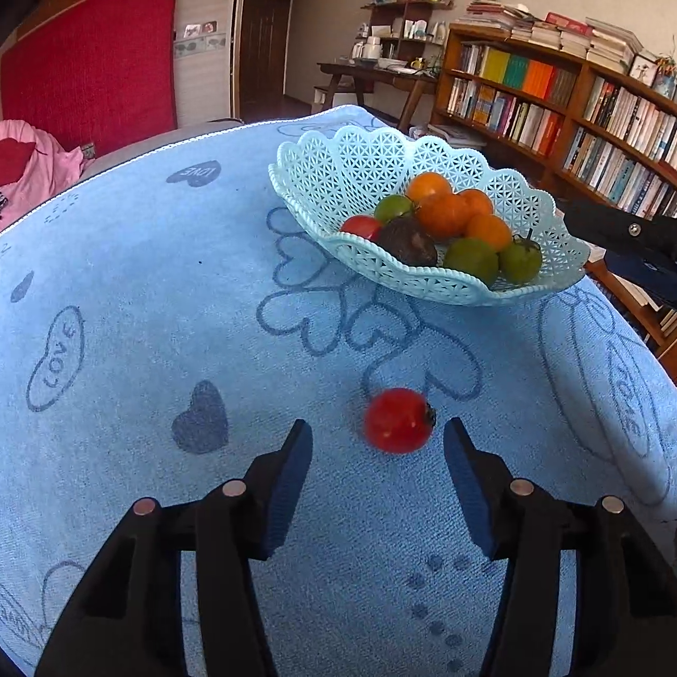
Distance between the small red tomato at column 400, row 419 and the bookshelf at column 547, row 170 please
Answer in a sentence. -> The straight-line distance between the small red tomato at column 400, row 419 and the bookshelf at column 547, row 170 is 139.2 cm.
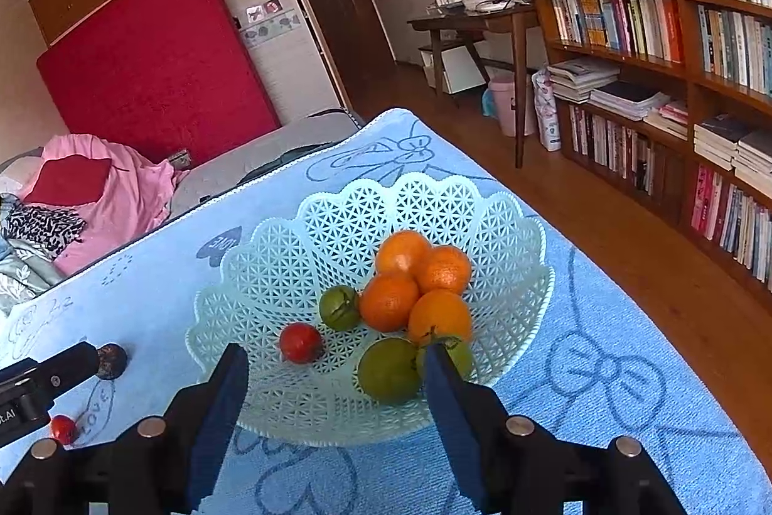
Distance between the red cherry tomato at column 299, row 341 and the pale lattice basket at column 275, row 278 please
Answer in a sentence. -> The straight-line distance between the red cherry tomato at column 299, row 341 and the pale lattice basket at column 275, row 278 is 6.9 cm.
